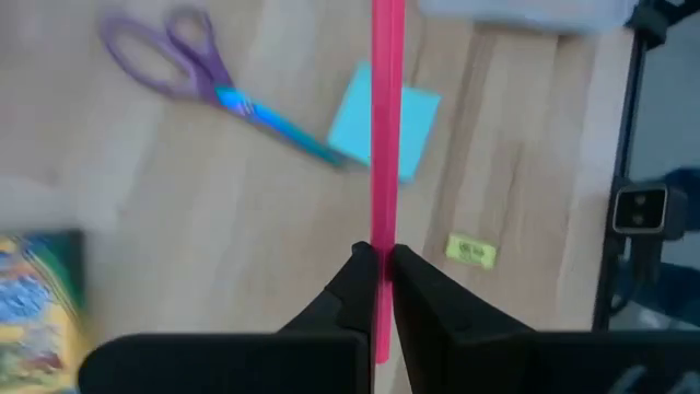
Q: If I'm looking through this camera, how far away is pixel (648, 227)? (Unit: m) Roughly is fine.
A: About 0.31m.
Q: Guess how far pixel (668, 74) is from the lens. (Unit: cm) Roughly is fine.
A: About 39cm.
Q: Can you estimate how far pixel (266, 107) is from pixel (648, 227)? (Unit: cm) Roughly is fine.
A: About 34cm.
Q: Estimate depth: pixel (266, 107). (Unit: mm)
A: About 278mm.
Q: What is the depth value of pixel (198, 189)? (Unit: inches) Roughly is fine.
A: About 11in.
